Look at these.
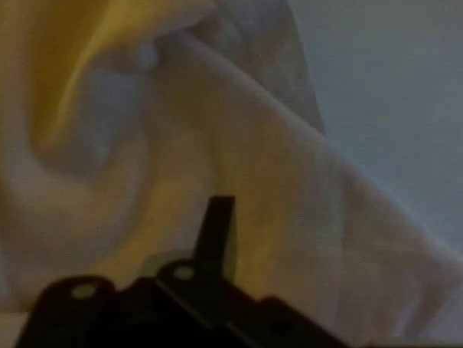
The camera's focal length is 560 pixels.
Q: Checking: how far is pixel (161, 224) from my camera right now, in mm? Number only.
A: 205
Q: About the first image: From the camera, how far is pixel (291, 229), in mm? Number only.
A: 198
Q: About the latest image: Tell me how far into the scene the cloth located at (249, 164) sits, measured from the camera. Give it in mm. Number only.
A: 196
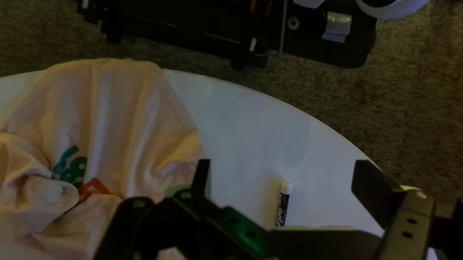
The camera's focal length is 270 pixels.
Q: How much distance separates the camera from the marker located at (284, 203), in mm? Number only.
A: 487
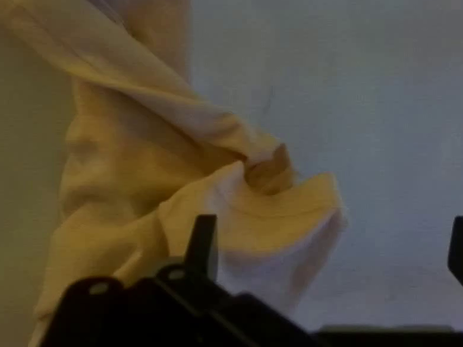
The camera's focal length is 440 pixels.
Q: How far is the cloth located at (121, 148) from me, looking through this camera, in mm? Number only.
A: 217
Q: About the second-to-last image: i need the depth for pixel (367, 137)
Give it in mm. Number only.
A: 1226
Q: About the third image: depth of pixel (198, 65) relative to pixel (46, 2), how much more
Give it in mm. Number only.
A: 40
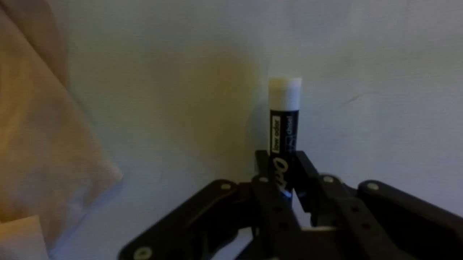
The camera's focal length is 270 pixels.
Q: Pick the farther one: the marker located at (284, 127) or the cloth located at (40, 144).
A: cloth
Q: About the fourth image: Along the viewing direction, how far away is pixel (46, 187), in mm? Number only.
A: 178
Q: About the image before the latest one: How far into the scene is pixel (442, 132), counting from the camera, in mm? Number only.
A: 261
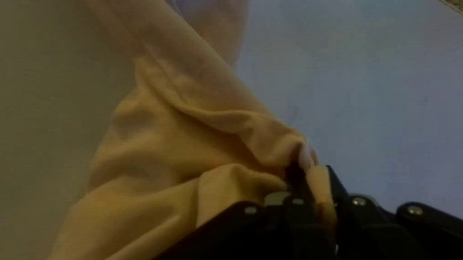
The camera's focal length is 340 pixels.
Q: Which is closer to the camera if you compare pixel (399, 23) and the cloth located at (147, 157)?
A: cloth located at (147, 157)
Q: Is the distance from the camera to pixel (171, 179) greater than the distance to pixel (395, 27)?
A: No
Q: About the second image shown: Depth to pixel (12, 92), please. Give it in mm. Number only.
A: 410
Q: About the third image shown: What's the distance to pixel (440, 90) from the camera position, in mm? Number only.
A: 253
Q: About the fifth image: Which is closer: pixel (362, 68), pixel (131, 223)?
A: pixel (131, 223)
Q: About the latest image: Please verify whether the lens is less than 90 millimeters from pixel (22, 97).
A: No
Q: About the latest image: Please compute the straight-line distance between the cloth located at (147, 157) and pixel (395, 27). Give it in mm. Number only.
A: 183
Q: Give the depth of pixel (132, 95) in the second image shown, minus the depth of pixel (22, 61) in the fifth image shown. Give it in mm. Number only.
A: 227
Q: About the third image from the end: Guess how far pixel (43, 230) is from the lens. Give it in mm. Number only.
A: 264
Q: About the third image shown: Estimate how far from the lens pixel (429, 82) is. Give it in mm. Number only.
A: 251
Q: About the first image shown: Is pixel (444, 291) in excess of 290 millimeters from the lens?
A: No
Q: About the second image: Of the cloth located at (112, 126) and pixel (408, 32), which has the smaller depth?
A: cloth located at (112, 126)
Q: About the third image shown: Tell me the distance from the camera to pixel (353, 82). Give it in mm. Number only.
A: 249
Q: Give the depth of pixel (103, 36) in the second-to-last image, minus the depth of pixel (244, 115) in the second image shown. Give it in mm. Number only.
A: -287
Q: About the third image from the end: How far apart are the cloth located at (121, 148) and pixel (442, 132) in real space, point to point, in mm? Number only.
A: 189
